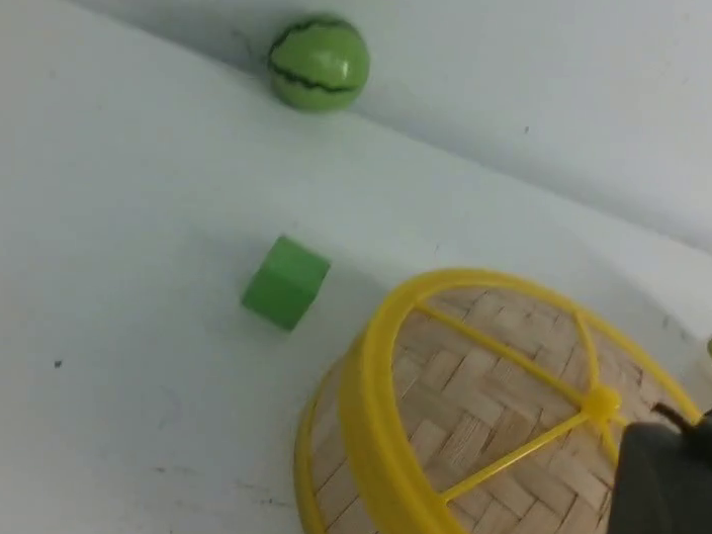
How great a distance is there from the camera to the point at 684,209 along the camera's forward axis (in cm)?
81.9

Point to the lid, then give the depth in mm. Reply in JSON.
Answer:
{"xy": [480, 410], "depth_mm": 426}

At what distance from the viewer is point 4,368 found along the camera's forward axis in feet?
1.427

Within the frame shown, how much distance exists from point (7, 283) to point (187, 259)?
0.111 m

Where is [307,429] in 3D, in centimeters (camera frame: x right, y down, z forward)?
(-2.4, 8.2, 46.0)

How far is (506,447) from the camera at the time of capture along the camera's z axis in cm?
41.6

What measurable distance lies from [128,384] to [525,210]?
0.424m

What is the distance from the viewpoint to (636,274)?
0.787 meters

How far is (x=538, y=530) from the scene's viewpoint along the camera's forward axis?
0.398 metres

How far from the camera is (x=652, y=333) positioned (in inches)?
28.83

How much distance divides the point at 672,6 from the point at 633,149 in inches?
5.24

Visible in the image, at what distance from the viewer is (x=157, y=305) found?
0.511m

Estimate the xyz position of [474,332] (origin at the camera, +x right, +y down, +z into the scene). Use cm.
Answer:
(6.0, 3.3, 46.4)

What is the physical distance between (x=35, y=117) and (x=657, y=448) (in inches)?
21.09

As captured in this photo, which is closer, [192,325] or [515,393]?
[515,393]

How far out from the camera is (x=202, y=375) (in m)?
0.491

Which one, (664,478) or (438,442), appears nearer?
(664,478)

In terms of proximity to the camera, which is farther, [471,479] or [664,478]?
[471,479]
